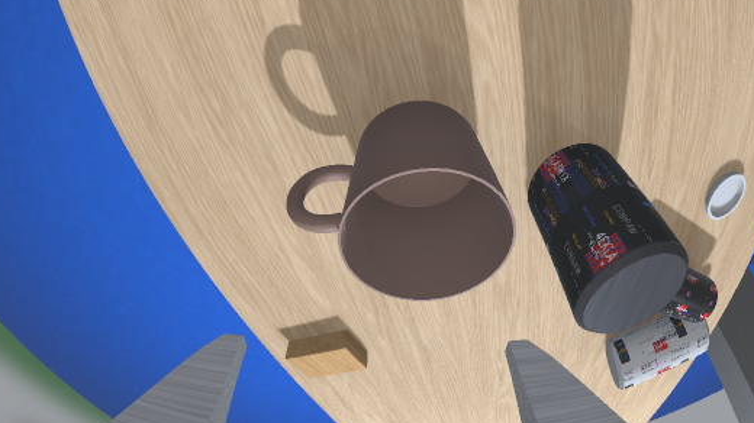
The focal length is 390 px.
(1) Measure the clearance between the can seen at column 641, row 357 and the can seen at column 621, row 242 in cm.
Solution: 19.8 centimeters
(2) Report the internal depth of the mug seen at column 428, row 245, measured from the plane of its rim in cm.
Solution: 8.2 centimeters
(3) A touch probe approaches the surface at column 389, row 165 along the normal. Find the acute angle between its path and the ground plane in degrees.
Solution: 2°
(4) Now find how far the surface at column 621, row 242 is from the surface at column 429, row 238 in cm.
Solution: 12.1 centimeters
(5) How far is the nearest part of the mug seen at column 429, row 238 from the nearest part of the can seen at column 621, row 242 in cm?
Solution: 3.8 centimeters
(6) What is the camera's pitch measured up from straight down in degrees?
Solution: 38°
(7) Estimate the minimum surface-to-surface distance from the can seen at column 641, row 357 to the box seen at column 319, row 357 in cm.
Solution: 27.4 centimeters
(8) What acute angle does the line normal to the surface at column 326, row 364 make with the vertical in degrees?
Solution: 0°
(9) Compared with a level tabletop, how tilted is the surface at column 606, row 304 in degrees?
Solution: 0°
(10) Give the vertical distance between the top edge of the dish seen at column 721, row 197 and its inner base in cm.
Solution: 0.7 centimeters
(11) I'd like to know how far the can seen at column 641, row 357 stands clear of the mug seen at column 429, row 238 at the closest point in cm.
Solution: 28.3 centimeters
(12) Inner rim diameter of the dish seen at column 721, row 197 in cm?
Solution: 4.5 centimeters
